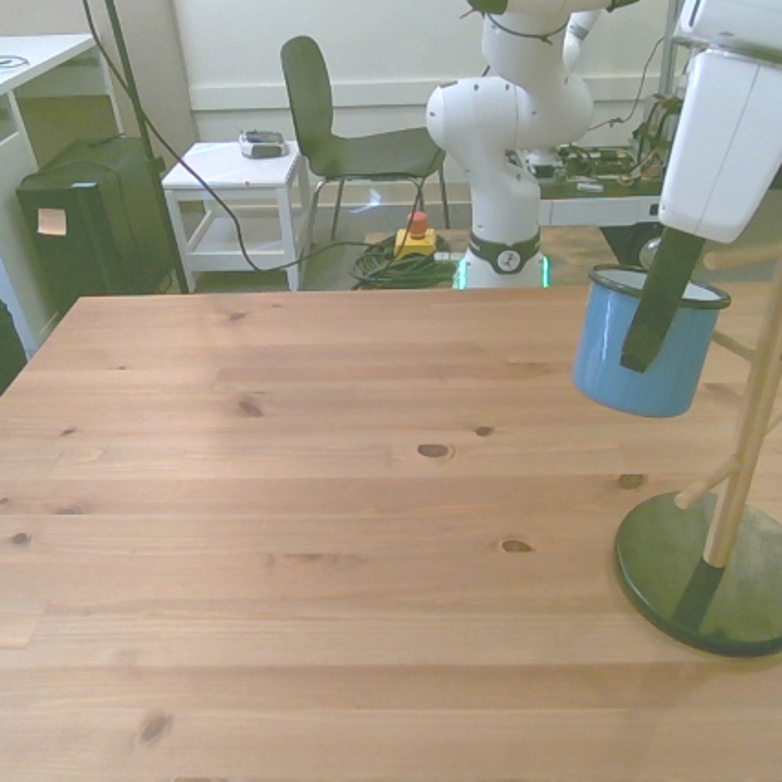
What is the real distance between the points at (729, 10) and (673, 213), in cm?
8.4
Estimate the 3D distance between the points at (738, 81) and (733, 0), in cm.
3.2
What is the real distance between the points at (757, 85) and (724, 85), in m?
0.012
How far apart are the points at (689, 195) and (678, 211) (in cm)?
0.9
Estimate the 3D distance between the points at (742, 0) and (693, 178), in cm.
7.2
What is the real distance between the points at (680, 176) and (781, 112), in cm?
4.4
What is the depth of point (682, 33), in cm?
35.8
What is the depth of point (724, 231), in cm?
31.4
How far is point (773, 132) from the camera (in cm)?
29.4
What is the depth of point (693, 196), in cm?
31.0
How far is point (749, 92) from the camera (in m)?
0.295
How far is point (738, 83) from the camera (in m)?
0.296
